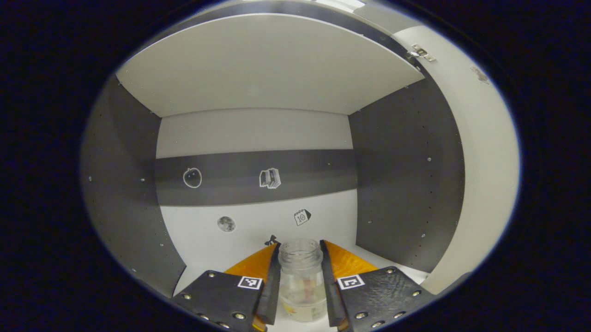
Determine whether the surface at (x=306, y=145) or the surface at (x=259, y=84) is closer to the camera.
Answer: When the surface at (x=306, y=145) and the surface at (x=259, y=84) are compared by distance to the camera, the closer is the surface at (x=259, y=84).
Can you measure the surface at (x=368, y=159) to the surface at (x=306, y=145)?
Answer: The real-world distance between the surface at (x=368, y=159) and the surface at (x=306, y=145) is approximately 164 mm.
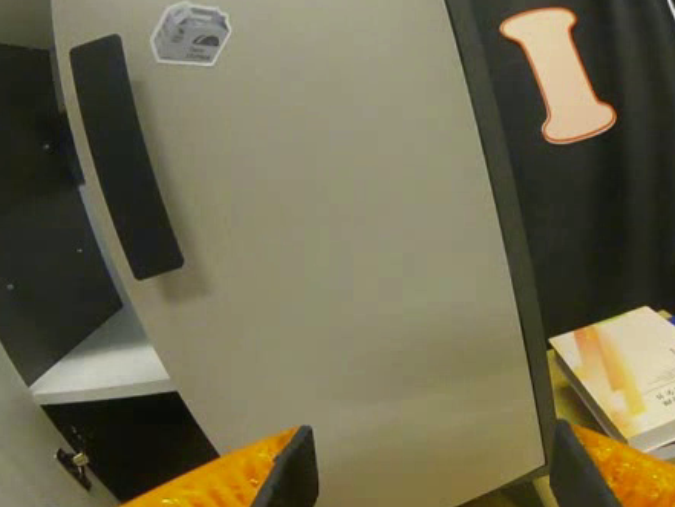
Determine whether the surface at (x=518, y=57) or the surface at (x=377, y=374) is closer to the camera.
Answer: When the surface at (x=518, y=57) and the surface at (x=377, y=374) are compared by distance to the camera, the closer is the surface at (x=377, y=374).
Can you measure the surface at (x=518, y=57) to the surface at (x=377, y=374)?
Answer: The real-world distance between the surface at (x=518, y=57) and the surface at (x=377, y=374) is approximately 740 mm.
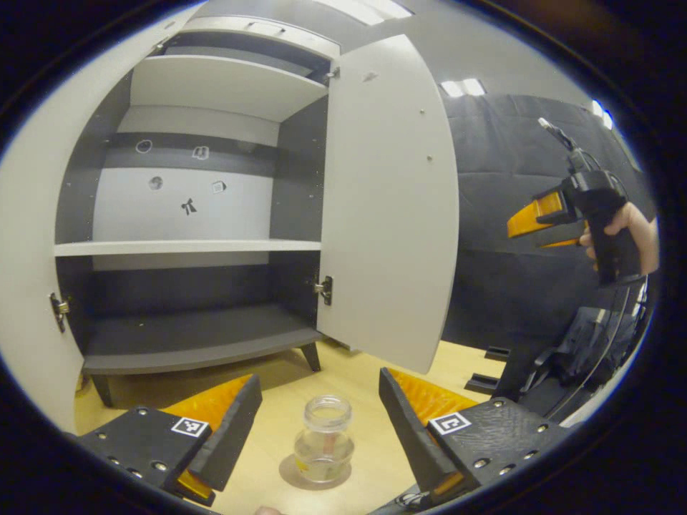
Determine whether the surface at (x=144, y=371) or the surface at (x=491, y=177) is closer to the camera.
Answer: When the surface at (x=144, y=371) and the surface at (x=491, y=177) are compared by distance to the camera, the closer is the surface at (x=144, y=371).
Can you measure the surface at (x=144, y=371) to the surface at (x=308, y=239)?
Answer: The real-world distance between the surface at (x=144, y=371) and the surface at (x=308, y=239) is approximately 461 mm.
